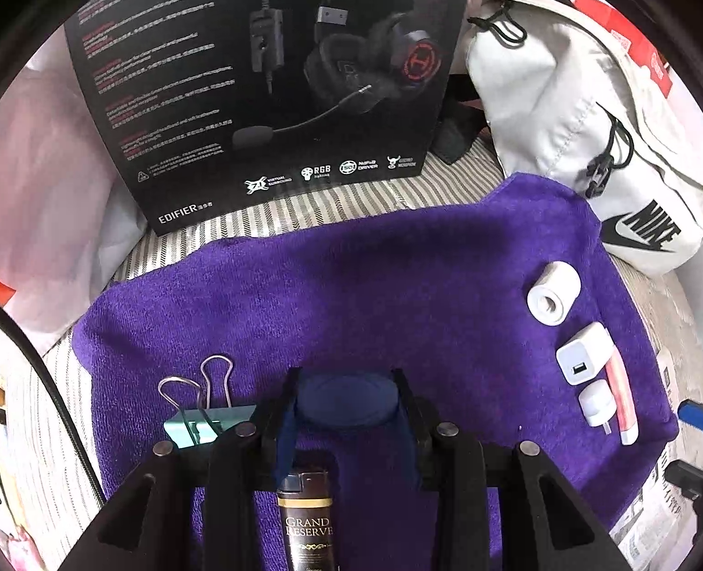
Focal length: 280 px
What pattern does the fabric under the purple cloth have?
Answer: It has a pattern of narrow stripes.
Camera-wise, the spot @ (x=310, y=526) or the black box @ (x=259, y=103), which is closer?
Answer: spot @ (x=310, y=526)
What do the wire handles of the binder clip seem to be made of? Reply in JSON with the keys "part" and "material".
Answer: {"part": "binder clip handles", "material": "metal"}
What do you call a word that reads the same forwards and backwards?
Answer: A word that reads the same in both directions is called a palindrome.
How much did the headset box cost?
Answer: I can't tell the price of the headset box from the photo.
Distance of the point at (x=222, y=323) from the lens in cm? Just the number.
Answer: 12.5
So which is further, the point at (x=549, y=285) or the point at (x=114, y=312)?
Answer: point at (x=549, y=285)
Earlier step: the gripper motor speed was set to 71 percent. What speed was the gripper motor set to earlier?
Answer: The gripper motor speed was set to 71 percent.
